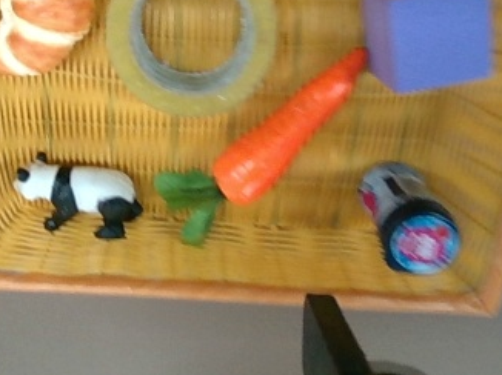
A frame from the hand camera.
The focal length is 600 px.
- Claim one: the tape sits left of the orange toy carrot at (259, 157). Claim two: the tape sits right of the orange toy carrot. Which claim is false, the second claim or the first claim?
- the second claim
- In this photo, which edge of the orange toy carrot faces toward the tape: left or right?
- left
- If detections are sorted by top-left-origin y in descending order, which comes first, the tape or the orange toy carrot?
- the orange toy carrot
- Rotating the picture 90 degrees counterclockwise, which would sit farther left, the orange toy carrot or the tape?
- the tape
